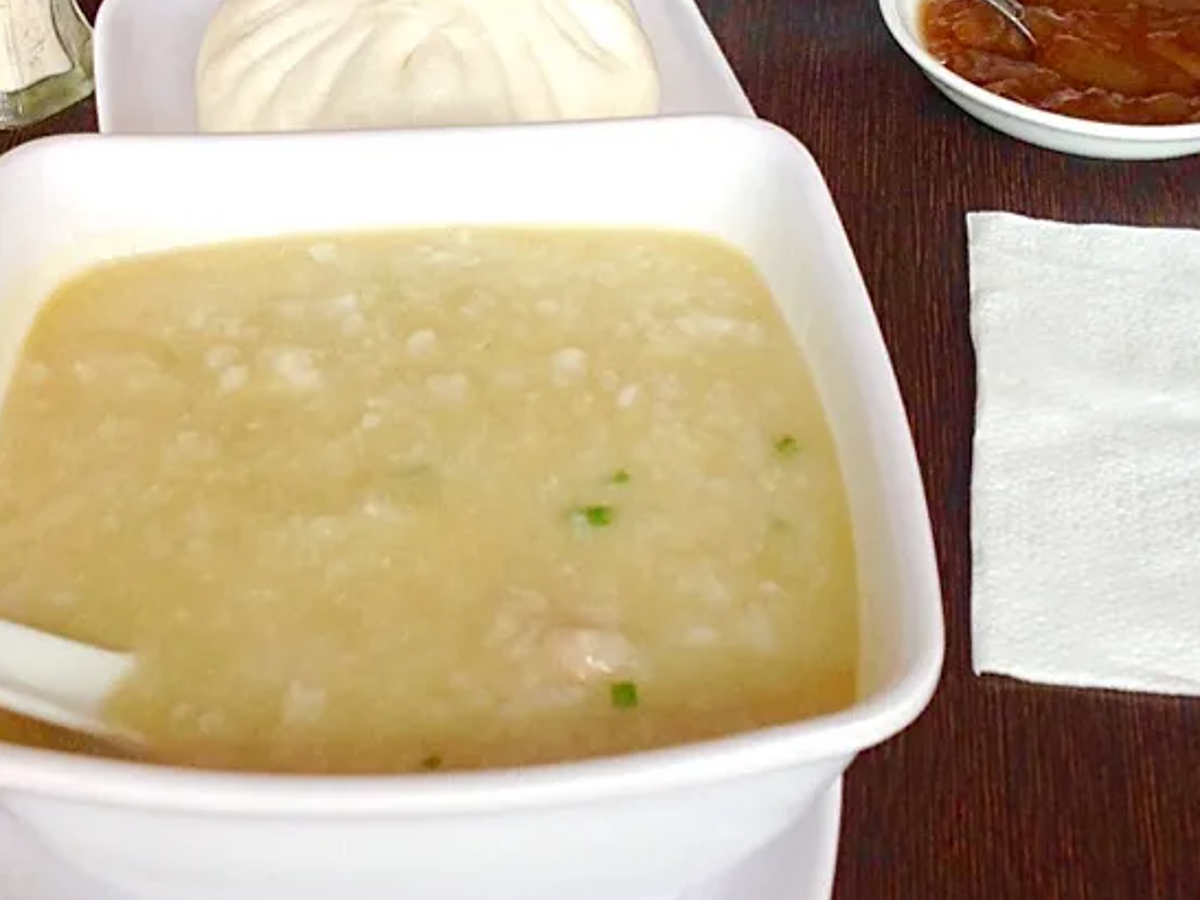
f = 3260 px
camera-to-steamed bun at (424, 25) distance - 61 cm.
